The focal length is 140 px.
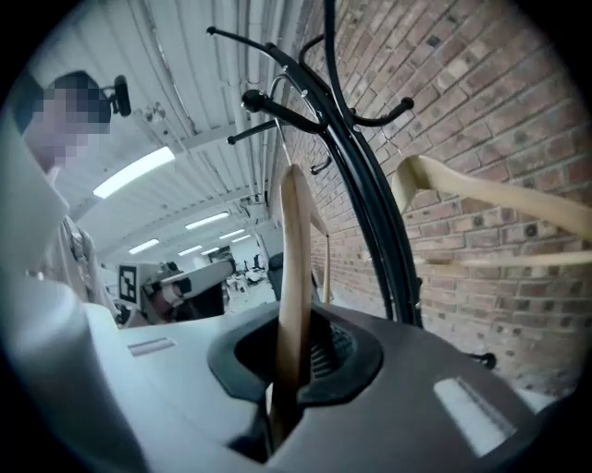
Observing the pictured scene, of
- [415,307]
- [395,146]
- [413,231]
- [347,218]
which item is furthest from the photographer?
[347,218]

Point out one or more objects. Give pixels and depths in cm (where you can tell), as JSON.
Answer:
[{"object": "hanger", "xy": [294, 248]}, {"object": "black coat rack", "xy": [367, 208], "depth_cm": 16.1}]

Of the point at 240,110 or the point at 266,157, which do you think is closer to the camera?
the point at 240,110

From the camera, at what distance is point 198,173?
1.96 meters

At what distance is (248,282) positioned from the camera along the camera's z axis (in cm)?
342.9

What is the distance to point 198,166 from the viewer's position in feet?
5.97

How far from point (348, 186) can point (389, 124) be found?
48.7 centimetres

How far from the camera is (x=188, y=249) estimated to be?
3198 millimetres

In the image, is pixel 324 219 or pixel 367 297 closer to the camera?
pixel 367 297

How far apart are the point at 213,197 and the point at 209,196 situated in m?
0.11

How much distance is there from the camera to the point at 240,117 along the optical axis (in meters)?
1.01

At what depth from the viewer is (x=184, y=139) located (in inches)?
48.06

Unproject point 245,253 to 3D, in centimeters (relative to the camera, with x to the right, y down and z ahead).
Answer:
(-142.4, 51.3, 361.0)

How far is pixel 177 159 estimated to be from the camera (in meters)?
1.45

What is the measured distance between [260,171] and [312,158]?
4.487 ft

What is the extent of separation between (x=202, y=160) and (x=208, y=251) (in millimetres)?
2718

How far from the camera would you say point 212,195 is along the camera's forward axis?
9.308 feet

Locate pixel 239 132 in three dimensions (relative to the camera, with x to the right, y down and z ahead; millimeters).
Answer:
(-612, -1053, 1192)
